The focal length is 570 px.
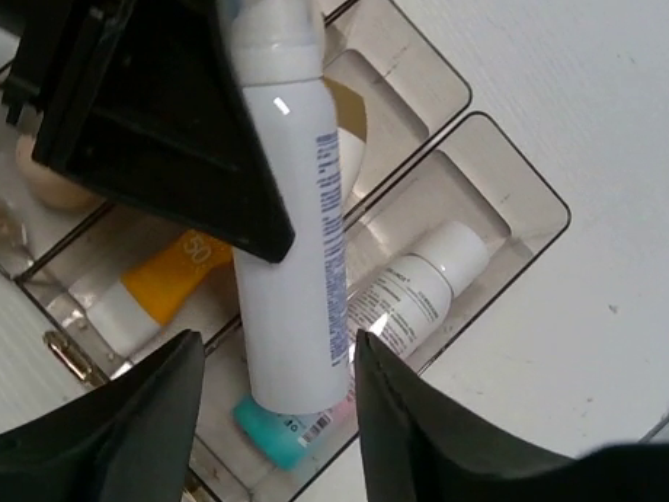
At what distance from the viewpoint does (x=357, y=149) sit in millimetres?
319

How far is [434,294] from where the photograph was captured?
29.8 cm

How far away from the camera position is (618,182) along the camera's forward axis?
376mm

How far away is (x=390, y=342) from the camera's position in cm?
29.0

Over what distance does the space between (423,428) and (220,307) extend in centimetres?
24.5

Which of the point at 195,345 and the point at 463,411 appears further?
the point at 195,345

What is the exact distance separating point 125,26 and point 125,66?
0.016 metres

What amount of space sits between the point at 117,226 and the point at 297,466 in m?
0.163

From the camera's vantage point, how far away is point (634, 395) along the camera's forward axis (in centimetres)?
36.1

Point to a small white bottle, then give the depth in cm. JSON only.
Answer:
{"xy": [410, 296], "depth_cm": 29.4}

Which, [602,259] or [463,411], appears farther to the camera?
[602,259]

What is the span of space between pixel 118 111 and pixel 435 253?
0.620 feet

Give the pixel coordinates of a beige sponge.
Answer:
(54, 182)

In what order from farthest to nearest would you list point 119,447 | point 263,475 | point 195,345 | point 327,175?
point 263,475 > point 327,175 > point 195,345 > point 119,447

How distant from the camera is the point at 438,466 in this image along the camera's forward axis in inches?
2.65

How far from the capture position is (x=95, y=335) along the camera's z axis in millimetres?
294

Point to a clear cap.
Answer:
(274, 35)

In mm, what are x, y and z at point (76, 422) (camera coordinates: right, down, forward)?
(-40, 26, 84)

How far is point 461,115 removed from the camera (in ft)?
1.182

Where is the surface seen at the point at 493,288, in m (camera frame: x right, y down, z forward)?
(0.096, 0.023, 0.351)
